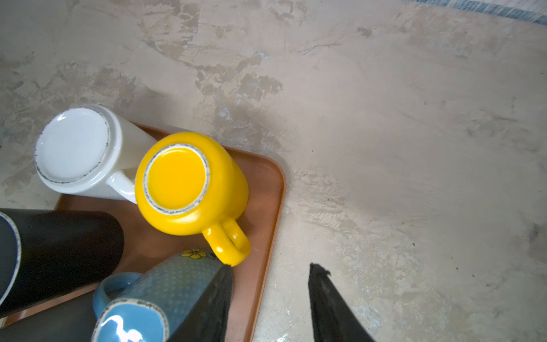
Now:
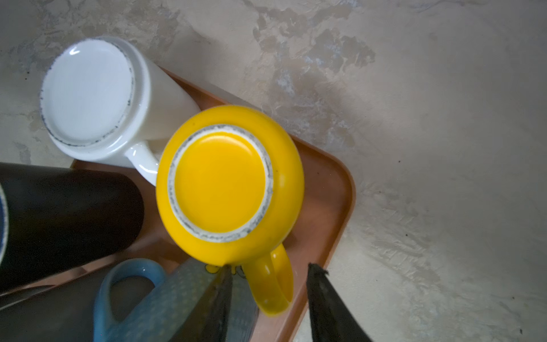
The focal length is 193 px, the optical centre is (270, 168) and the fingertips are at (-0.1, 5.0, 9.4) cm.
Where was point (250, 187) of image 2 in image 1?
[196, 175]
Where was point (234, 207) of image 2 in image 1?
[189, 189]
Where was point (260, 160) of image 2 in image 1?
[200, 158]
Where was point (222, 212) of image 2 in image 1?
[181, 194]
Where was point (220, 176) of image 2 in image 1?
[177, 173]
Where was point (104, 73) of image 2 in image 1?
[85, 129]
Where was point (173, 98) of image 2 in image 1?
[139, 139]
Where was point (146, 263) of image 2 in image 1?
[130, 276]
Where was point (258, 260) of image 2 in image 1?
[212, 224]
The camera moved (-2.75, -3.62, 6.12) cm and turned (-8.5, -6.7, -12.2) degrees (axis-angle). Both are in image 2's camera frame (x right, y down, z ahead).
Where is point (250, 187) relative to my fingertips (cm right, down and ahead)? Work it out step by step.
Same point in image 1: (196, 175)
Lens distortion: small
Corrected for the turn = (196, 175) rotated by (8.5, 6.7, 12.2) degrees = (223, 134)
Disparity in y = 134 - 187 = -53 px
Pixels from centre = 134 - 168 = -34 px
Depth = (focal length * move down - pixels from centre * move ahead) / disparity = (193 * (-3.62) - (-34) * 6.12) / (-53) = (-698.66 - (-208.08)) / (-53) = -490.58 / (-53) = 9.3 cm
Right of the camera = (x - centre x) * depth / focal length = (250 - 270) * 9.3 / 193 = -1.0 cm
Down from the camera = (y - centre y) * depth / focal length = (187 - 168) * 9.3 / 193 = 0.9 cm
Offset = (right, down, depth) - fingertips = (-1.0, 0.9, 9.3) - (-0.1, 5.0, 9.4) = (-0.9, -4.1, -0.1) cm
Is that point where the fingertips would close? no
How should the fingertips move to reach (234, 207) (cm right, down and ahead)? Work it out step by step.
Same point in image 1: (189, 189)
Lens distortion: small
Corrected for the turn = (189, 189) rotated by (8.5, 6.7, 12.2) degrees = (215, 146)
Disparity in y = 146 - 207 = -61 px
Pixels from centre = 146 - 168 = -22 px
Depth = (focal length * move down - pixels from centre * move ahead) / disparity = (193 * (-3.62) - (-22) * 6.12) / (-61) = (-698.66 - (-134.64)) / (-61) = -564.02 / (-61) = 9.2 cm
Right of the camera ~ -1.7 cm
Down from the camera ~ 1.7 cm
Offset = (right, down, depth) - fingertips = (-1.7, 1.7, 9.2) - (-0.1, 5.0, 9.4) = (-1.6, -3.3, -0.2) cm
Is that point where the fingertips would close? no
